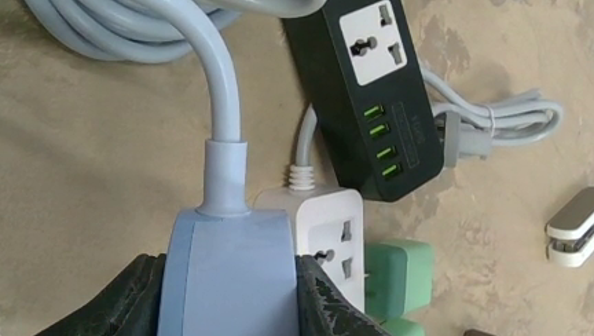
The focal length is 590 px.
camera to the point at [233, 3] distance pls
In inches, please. 7.3 inches.
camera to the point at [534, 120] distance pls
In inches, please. 16.7 inches.
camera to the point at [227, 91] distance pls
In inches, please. 5.5 inches.
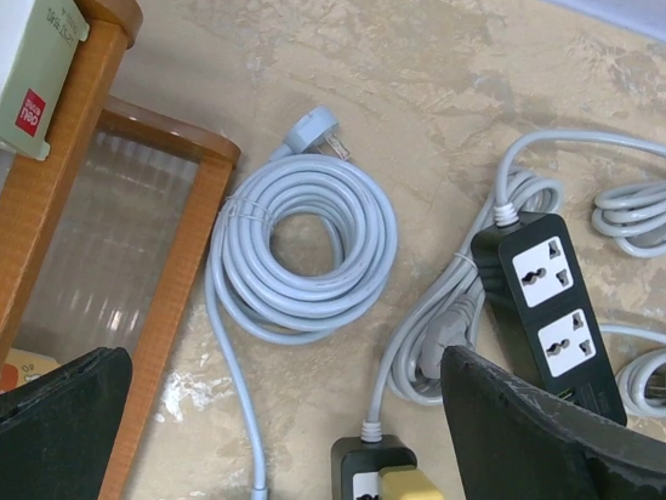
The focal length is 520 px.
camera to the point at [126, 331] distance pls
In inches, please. 12.8 inches.
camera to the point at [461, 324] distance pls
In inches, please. 12.8 inches.
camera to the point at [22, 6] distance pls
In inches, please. 6.1 inches.
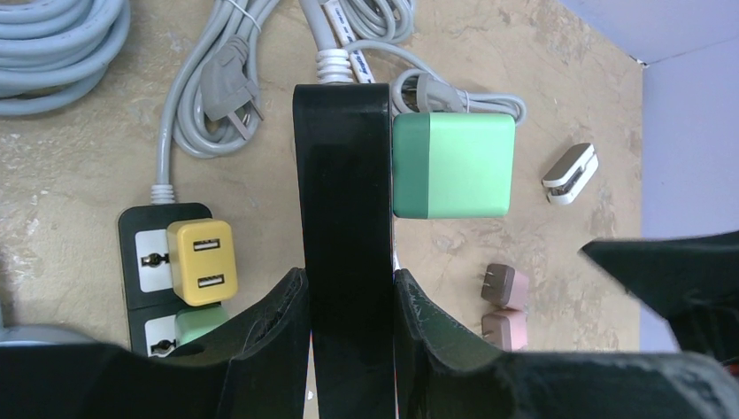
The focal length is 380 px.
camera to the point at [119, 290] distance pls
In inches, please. 9.0 inches.
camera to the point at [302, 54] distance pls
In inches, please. 11.8 inches.
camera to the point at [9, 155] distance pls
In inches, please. 8.0 inches.
